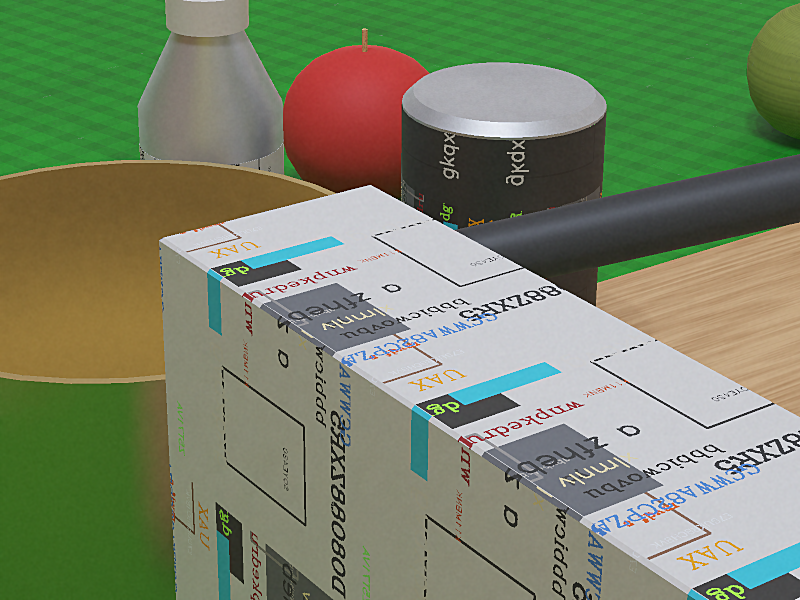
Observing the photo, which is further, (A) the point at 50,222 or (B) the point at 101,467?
(A) the point at 50,222

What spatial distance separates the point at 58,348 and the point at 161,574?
16.2cm

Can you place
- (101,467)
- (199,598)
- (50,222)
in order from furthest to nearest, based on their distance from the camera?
(50,222), (101,467), (199,598)

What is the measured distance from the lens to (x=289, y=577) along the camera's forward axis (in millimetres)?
442

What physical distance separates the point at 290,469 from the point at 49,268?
291 millimetres

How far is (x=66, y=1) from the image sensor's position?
1196mm

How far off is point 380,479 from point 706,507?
3.01 inches

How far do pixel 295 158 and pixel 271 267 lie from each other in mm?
453

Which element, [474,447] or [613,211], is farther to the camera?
[613,211]

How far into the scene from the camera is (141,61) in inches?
43.06

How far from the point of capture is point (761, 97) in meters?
0.970

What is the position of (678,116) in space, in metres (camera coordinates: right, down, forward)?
(0.143, -0.094, 1.020)

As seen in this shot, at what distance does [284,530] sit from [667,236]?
0.230 m

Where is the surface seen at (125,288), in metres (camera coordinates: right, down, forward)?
(-0.098, -0.004, 0.710)

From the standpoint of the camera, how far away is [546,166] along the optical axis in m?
0.691

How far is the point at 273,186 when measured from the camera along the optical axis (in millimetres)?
683

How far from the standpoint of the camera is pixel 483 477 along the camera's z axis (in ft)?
1.203

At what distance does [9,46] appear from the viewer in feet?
3.662

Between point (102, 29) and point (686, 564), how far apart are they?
867 millimetres

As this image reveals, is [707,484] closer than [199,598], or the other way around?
[707,484]

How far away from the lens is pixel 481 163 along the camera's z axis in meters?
0.690

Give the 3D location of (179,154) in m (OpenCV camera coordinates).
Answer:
(-0.080, -0.053, 0.717)

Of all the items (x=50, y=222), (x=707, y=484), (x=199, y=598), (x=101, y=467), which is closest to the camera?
(x=707, y=484)
